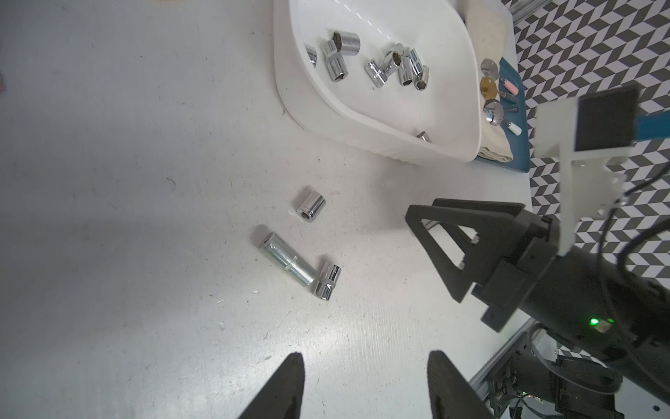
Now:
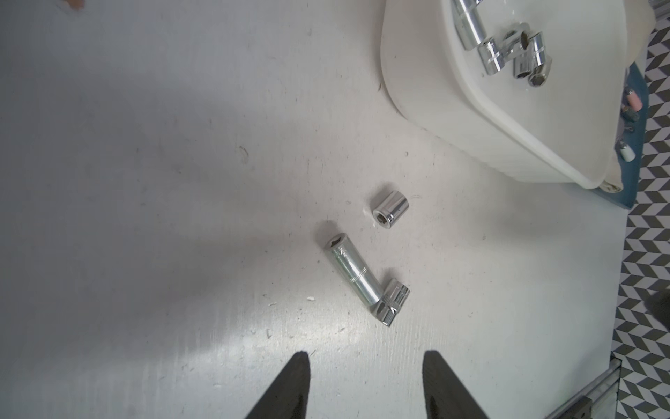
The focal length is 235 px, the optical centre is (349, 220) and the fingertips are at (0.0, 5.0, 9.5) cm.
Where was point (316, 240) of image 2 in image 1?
[250, 242]
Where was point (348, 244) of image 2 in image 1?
[277, 240]
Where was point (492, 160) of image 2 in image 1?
[391, 153]
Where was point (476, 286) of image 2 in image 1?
[404, 256]
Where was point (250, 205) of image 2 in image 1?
[184, 224]
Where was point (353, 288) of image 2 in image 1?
[290, 275]
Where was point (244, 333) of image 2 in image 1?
[198, 330]
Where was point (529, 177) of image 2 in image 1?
[425, 162]
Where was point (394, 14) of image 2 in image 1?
[279, 57]
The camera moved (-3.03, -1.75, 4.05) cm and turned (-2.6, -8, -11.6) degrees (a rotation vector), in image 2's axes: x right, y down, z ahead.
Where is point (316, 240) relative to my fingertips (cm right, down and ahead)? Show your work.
Same point in image 1: (250, 242)
Lens distortion: small
Corrected for the turn = (250, 242) rotated by (2.6, 8, 11.6) degrees = (285, 214)
Shift in x = 285 - 316 = -31 px
Pixels from centre = 285 - 349 = -64 px
Depth = (focal length × move right - pixels from centre × move ahead) / shift = (235 × (-3.03) - (-64) × 4.05) / (-31) = (-712.05 - (-259.2)) / (-31) = -452.85 / (-31) = 14.6 cm
Right of the camera = (x - centre x) × depth / focal length = (316 - 349) × 14.6 / 235 = -2.1 cm
Down from the camera = (y - centre y) × depth / focal length = (240 - 220) × 14.6 / 235 = 1.2 cm
Offset = (right, down, depth) - fingertips = (-2.1, 1.2, 14.6) - (0.0, 5.0, 9.5) = (-2.1, -3.8, 5.1) cm
Between the fingers? no
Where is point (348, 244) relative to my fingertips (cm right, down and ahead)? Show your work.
Same point in image 1: (277, 240)
Lens distortion: small
Corrected for the turn = (277, 240) rotated by (2.6, 8, 11.6) degrees = (310, 218)
Shift in x = 310 - 348 = -38 px
Pixels from centre = 310 - 349 = -39 px
Depth = (focal length × move right - pixels from centre × move ahead) / shift = (235 × (-3.03) - (-39) × 4.05) / (-38) = (-712.05 - (-157.95)) / (-38) = -554.1 / (-38) = 14.6 cm
Right of the camera = (x - centre x) × depth / focal length = (348 - 349) × 14.6 / 235 = -0.1 cm
Down from the camera = (y - centre y) × depth / focal length = (244 - 220) × 14.6 / 235 = 1.5 cm
Offset = (right, down, depth) - fingertips = (-0.1, 1.5, 14.6) - (0.0, 5.0, 9.5) = (-0.1, -3.5, 5.1) cm
Between the fingers? no
